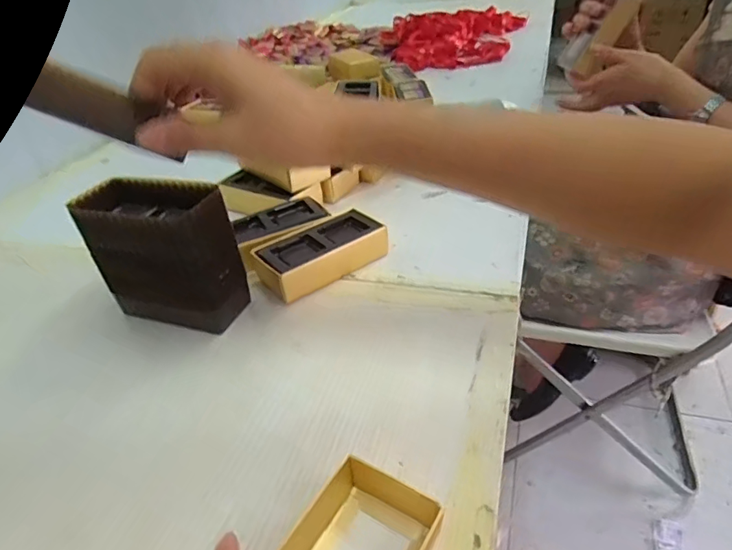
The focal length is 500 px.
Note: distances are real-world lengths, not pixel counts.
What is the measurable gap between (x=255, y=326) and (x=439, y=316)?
0.155 m

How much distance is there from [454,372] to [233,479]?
163 mm

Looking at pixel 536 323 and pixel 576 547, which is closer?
pixel 536 323

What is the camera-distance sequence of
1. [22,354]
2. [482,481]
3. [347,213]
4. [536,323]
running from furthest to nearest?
1. [536,323]
2. [347,213]
3. [22,354]
4. [482,481]

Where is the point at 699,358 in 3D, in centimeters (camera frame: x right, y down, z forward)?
(49.8, 12.5, 74.8)

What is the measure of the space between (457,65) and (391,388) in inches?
32.59

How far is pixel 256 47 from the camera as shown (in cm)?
115.7

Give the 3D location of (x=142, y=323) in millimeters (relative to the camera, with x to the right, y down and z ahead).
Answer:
(-194, 42, 434)

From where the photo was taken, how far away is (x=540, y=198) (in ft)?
0.897

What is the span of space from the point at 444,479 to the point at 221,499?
5.19 inches

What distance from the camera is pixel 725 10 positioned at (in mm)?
740

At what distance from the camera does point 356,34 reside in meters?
1.258

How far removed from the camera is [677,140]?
0.252m

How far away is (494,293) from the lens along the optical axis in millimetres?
418

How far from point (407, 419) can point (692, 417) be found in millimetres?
1084

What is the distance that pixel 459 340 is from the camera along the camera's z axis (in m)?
0.384

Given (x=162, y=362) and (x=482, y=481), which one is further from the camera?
(x=162, y=362)

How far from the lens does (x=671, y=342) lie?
766mm

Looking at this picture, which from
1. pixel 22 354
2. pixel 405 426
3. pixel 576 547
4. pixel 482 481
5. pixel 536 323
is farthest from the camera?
pixel 576 547

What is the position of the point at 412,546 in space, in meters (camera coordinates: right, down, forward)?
(0.024, 0.141, 0.261)

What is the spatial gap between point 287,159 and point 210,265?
0.501 feet

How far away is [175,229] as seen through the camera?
1.166ft

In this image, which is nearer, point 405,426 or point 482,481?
point 482,481
